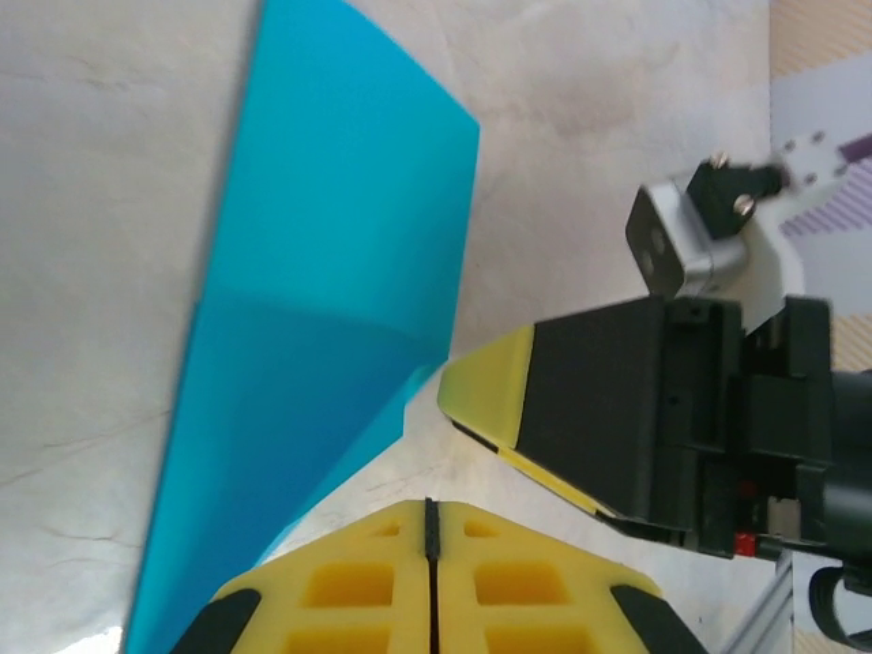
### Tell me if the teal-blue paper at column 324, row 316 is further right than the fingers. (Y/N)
N

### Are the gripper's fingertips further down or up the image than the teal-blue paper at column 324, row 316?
Down.

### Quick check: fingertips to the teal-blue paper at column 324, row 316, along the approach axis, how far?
Roughly 8.5 cm.

